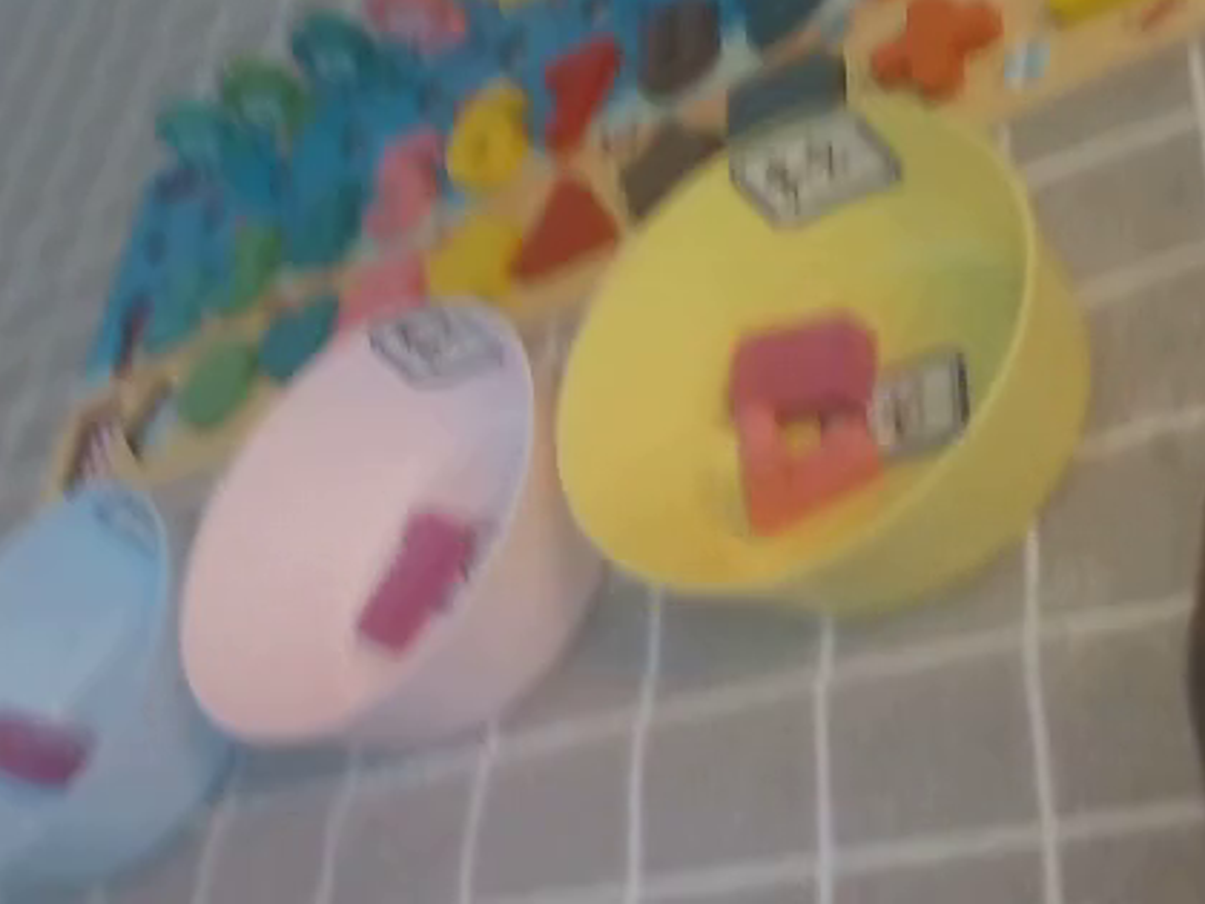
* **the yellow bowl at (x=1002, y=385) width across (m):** 0.116
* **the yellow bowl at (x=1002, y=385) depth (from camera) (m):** 0.311
